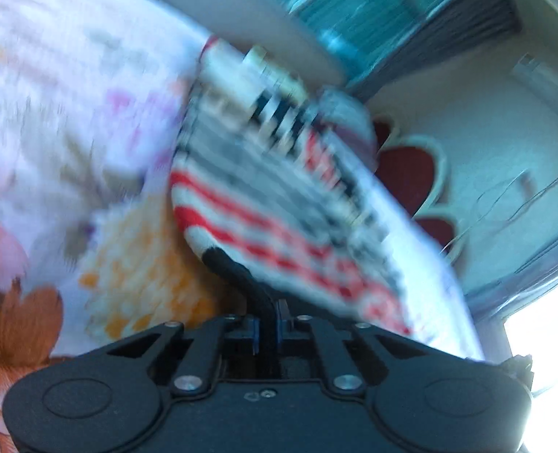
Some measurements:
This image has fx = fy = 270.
Question: Checking: how far is the floral bedsheet at 76,139 from the spot at pixel 128,272 in millimetres? Roughly is fine.
Answer: 96

Question: Checking: how far is the spot at pixel 417,86 from the spot at pixel 477,287 in millimetres? Roughly is fine.
Answer: 1678

Question: Checking: how far is the spot at pixel 136,87 from the spot at pixel 323,21 in millimetres? Roughly is fine.
Answer: 2780

Question: Checking: how far is the spot at pixel 471,143 from the spot at pixel 450,341 in millimetres? Roughly is fine.
Answer: 1479

Question: What's the range from the camera to the floral bedsheet at 76,139 in millimetres? Roughly is fine.
Answer: 131

Question: Does the spot at pixel 128,272 lie farther from the camera than the spot at pixel 471,143? Yes or no?
Answer: No

Question: Distance of the spot at pixel 323,21 from the lens in millimetres? Roughly is fine.
Answer: 2119

Question: Which one is more in the foreground, the spot at pixel 477,287 or the spot at pixel 136,87?
Answer: spot at pixel 136,87

